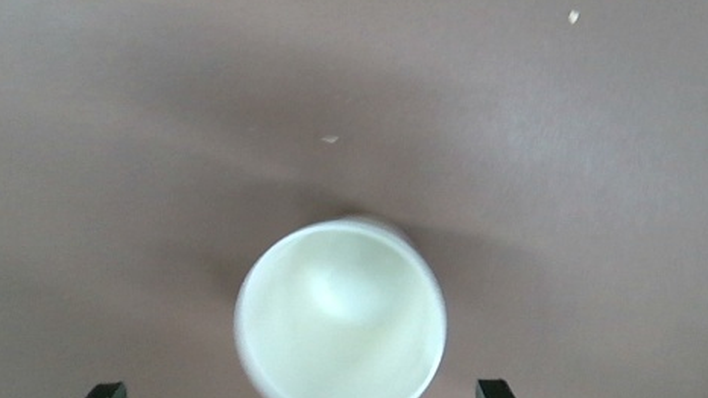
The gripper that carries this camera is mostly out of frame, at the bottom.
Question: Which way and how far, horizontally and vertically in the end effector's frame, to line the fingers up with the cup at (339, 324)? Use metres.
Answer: 0.011 m right, 0.028 m down

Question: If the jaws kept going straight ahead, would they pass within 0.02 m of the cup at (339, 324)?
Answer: No

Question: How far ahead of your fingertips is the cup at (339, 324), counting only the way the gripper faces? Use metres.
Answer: 0.125 m

